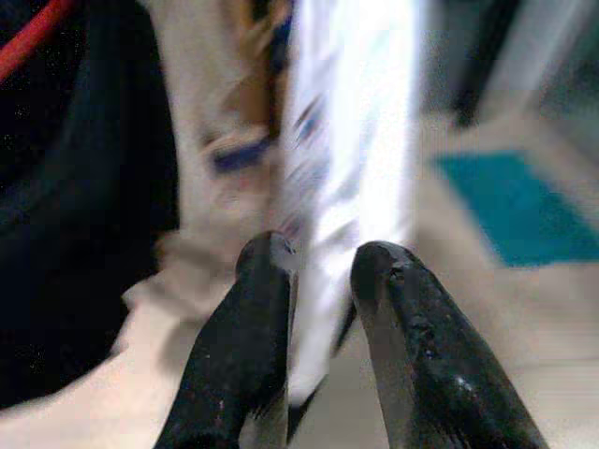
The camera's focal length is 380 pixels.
Query: what is distance of pixel (351, 280) to the camera
Result: 11.0 cm
Query: Distance of pixel (563, 363) from the lens?
Result: 79.7 cm
Query: what is distance of pixel (510, 267) to the camera
Result: 90.6 cm
Query: Depth check: which is nearer the camera, pixel (519, 278) or pixel (367, 303)?
Result: pixel (367, 303)
Query: How far is pixel (402, 329) from where the picture was taken?
Result: 6.5 cm
Query: From this vantage point, how far off is pixel (569, 340)?
Result: 81.5 cm
Query: Could you tell me how far apart pixel (402, 329) and pixel (519, 278) really are?
Result: 97.2 cm
